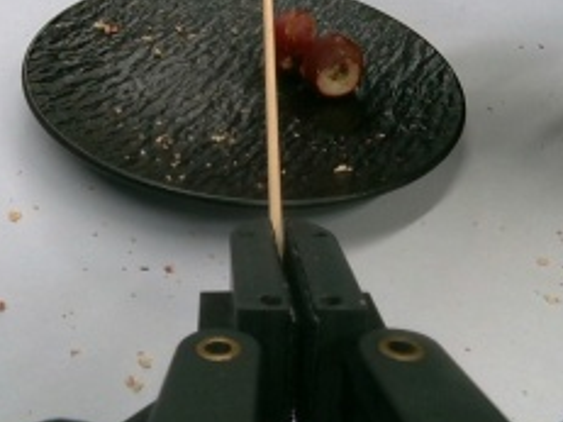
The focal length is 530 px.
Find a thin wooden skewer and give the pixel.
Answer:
(269, 98)

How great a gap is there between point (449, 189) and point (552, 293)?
6.2 centimetres

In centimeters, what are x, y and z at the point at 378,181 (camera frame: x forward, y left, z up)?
(20.7, -3.6, 1.1)

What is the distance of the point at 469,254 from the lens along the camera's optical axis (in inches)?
8.57

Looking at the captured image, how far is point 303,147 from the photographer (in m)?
0.23

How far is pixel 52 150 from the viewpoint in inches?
8.88

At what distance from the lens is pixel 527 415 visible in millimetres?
169

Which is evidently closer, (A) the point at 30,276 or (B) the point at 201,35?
(A) the point at 30,276

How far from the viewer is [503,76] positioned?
0.33 meters

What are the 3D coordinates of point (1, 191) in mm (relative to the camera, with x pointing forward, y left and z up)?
(203, 113, 8)

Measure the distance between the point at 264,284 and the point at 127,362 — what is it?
0.10m

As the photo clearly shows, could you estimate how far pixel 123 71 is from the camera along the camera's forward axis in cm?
25.8

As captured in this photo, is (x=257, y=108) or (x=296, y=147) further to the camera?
(x=257, y=108)

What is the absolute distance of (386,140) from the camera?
24.0cm

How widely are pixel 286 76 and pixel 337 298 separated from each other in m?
0.21

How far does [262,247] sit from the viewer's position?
0.315ft

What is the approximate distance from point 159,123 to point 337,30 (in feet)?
0.44

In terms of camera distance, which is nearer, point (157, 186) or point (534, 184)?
point (157, 186)
